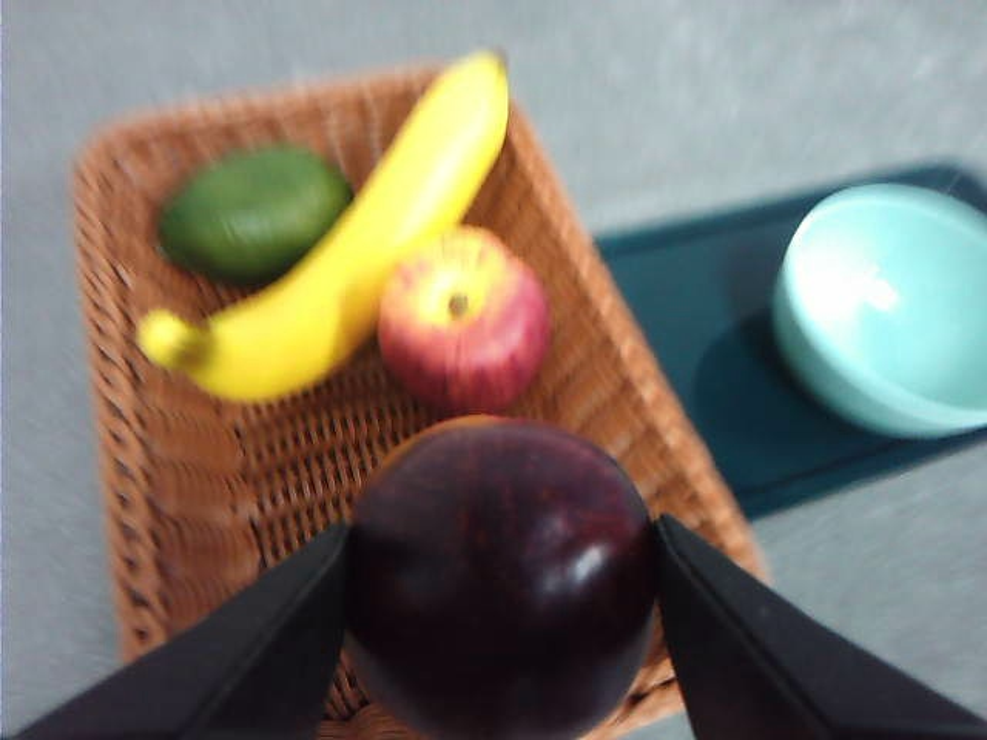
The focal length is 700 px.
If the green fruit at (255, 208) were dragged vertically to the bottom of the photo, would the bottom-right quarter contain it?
no
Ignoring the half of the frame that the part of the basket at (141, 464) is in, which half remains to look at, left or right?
right
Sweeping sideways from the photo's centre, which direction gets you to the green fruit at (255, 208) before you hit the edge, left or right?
left
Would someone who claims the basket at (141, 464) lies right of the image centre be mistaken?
yes
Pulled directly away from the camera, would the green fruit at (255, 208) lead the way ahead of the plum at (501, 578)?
yes
